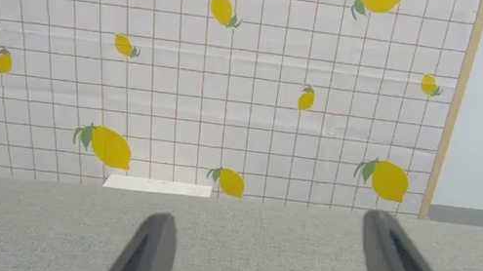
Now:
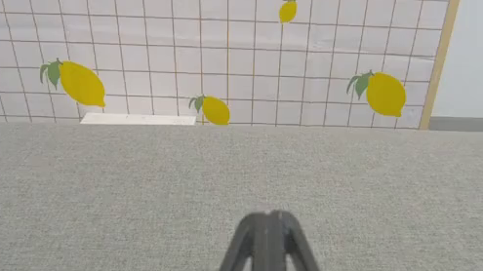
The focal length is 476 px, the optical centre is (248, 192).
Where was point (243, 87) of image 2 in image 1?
[259, 163]
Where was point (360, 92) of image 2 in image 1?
[366, 176]
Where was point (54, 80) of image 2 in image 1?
[85, 142]
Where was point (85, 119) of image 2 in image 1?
[111, 180]
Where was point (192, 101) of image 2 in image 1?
[210, 172]
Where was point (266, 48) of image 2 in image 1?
[284, 130]
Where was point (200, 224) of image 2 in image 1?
out of view
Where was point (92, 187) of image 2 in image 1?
hidden
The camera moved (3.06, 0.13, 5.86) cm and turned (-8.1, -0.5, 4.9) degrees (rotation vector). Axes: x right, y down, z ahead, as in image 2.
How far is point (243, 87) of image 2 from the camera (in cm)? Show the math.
In image 1: (259, 163)
Lens distortion: small
Corrected for the turn = (259, 163) rotated by (8.1, 0.5, -4.9) degrees = (258, 93)
Disparity in x = 258 - 243 = 15 px
Pixels from centre = 258 - 248 = 10 px
Depth = (focal length * move right - pixels from centre * move ahead) / disparity = (476 * 3.06 - 10 * 5.86) / 15 = (1456.56 - 58.6) / 15 = 1397.96 / 15 = 93.2 cm
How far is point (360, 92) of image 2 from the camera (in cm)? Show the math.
In image 1: (366, 176)
Lens distortion: small
Corrected for the turn = (366, 176) rotated by (8.1, 0.5, -4.9) degrees = (368, 97)
Disparity in x = 368 - 360 = 8 px, too small to triangulate
Estimated depth: about 93.2 cm
